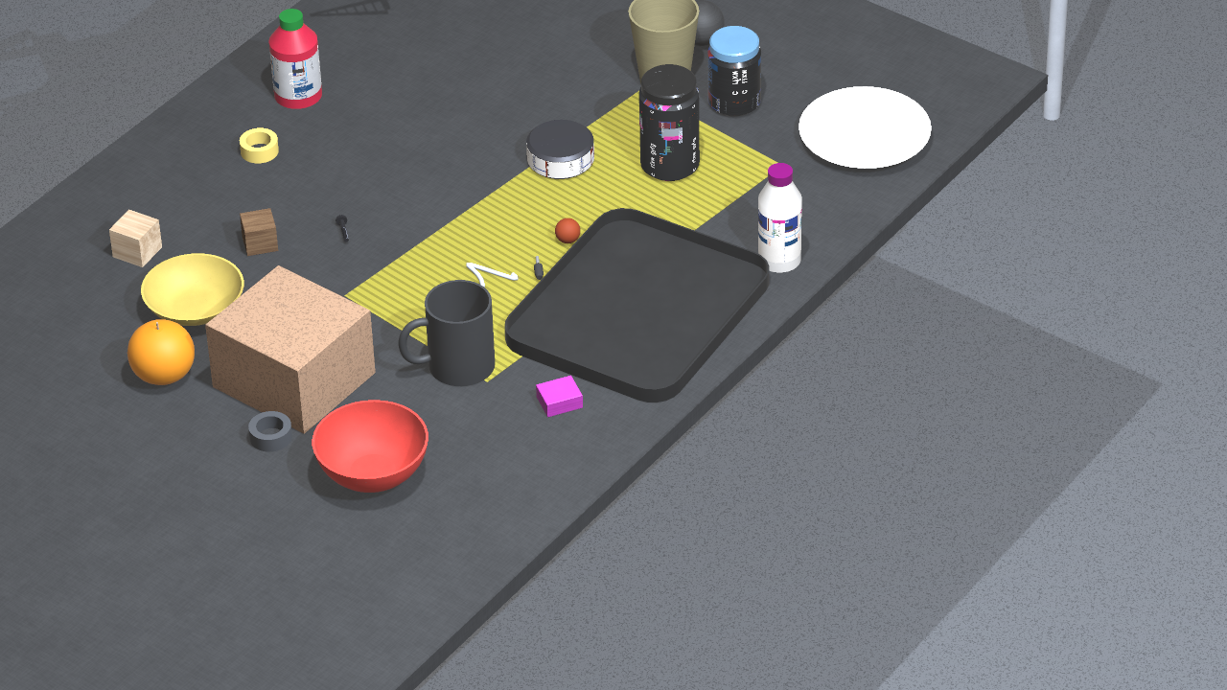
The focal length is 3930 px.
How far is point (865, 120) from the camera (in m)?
5.012
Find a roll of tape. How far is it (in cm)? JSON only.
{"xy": [262, 151], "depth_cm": 496.8}
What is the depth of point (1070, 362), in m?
6.025
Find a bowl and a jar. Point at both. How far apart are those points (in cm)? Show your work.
Bowl: pixel (192, 287), depth ≈ 479.4 cm
Jar: pixel (734, 71), depth ≈ 497.5 cm
Difference across the image ≈ 72.2 cm
Depth difference = 497.5 - 479.4 = 18.1 cm
Straight-line distance = √(difference across the image² + depth difference²) = √(72.2² + 18.1²) = 74.4 cm
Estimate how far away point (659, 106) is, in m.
4.855
